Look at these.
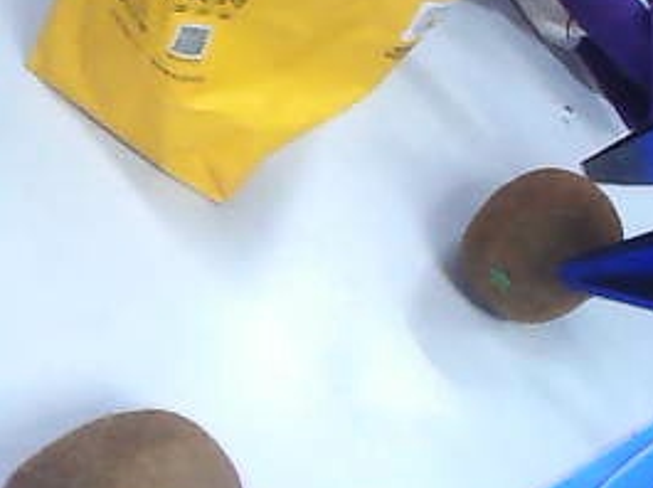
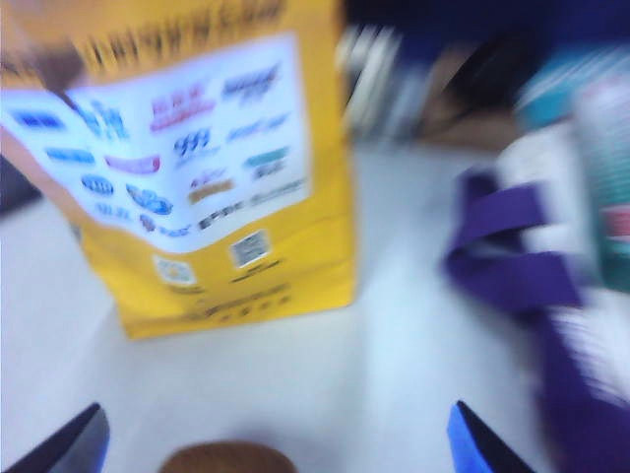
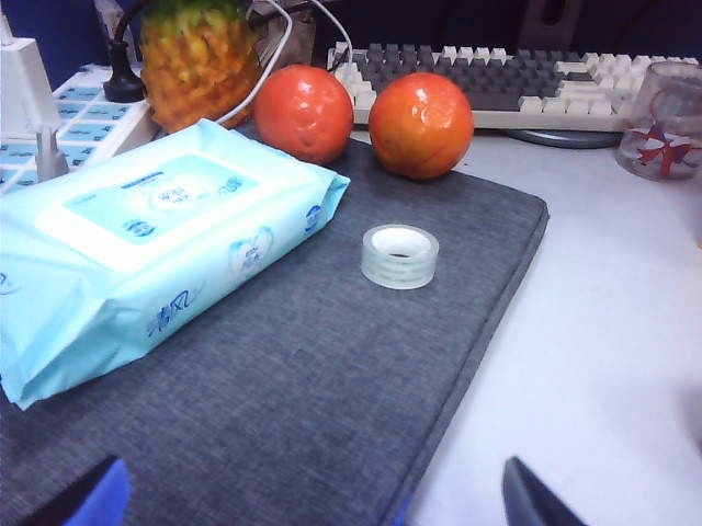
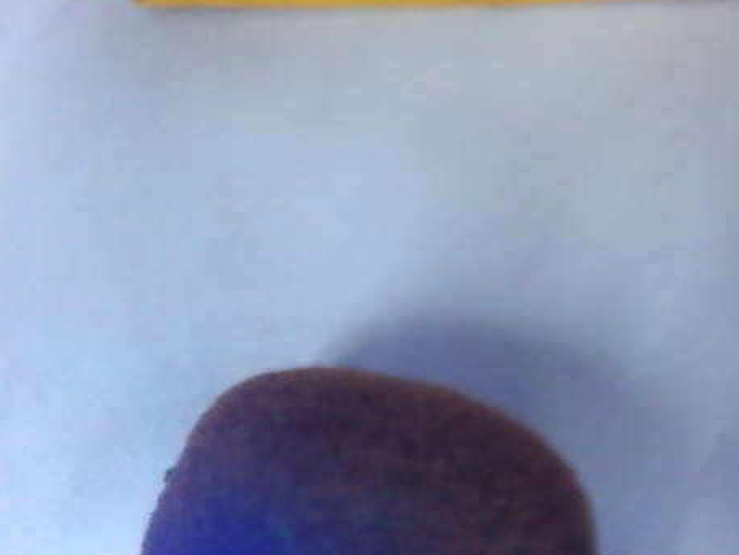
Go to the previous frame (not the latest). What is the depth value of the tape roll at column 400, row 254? I'd say 29.3 cm.
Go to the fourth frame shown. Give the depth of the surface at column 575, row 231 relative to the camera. Depth: 15.4 cm.
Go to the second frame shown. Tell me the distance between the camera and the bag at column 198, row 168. 18.1 cm.
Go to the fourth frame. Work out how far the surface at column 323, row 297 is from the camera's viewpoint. Around 16.0 cm.
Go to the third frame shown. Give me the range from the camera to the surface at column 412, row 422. About 21.9 cm.
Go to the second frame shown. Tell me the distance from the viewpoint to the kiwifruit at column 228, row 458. That's 20.3 cm.
